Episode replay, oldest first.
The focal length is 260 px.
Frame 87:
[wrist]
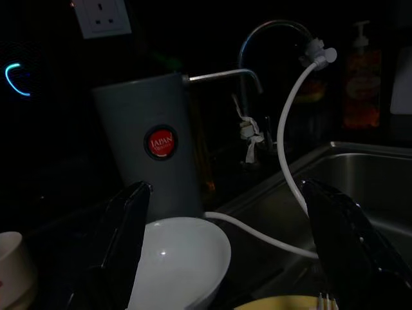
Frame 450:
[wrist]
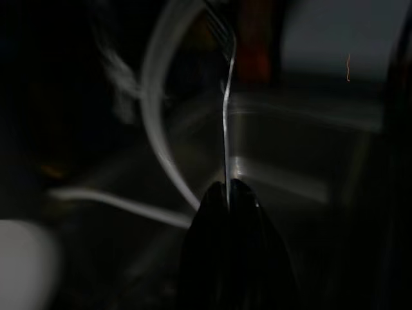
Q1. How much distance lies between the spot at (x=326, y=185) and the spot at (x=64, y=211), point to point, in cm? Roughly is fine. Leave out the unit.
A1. 48

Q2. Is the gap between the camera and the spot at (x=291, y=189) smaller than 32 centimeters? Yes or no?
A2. No

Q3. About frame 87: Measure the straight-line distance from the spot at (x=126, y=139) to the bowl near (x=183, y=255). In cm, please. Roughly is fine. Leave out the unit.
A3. 17

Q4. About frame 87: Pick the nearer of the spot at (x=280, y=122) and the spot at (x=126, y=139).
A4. spot at (x=126, y=139)

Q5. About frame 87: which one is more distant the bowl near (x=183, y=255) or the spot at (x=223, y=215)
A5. spot at (x=223, y=215)

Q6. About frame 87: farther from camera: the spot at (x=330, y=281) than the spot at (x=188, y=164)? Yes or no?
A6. No

